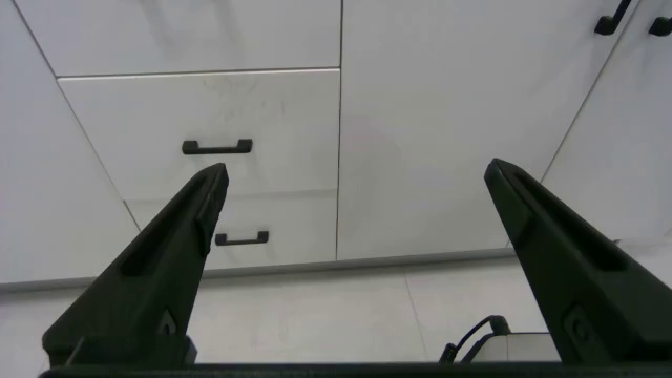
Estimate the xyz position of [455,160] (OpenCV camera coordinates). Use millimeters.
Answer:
(211, -58, 595)

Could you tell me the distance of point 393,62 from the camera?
47.1cm

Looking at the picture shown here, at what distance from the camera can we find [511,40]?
0.466 metres

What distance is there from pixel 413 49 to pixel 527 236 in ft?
1.355

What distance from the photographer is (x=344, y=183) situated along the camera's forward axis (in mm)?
606

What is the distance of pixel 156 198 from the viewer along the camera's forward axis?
0.598 metres

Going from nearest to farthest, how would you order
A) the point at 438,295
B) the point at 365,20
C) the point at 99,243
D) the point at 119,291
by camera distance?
1. the point at 119,291
2. the point at 365,20
3. the point at 99,243
4. the point at 438,295

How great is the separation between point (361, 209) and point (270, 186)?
0.177 meters

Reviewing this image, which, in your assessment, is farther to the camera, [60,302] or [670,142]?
[60,302]

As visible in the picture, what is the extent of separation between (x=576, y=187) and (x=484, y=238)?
7.95 inches

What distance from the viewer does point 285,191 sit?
0.607 m

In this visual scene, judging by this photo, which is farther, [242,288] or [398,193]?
[242,288]

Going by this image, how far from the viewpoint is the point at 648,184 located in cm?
68.9

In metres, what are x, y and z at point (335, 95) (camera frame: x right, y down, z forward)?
(0.004, -0.141, 0.494)

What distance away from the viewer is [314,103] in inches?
19.69

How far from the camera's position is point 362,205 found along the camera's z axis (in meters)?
0.646

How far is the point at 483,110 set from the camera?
0.535 m

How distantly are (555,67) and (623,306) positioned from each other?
1.781ft

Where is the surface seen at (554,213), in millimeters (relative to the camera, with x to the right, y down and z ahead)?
(66, 6, 102)

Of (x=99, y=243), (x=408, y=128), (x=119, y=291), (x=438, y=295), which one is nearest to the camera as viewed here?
(x=119, y=291)

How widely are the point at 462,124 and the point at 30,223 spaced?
762 millimetres

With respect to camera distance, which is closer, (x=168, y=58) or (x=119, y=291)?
(x=119, y=291)

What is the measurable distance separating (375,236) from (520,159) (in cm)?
30.5
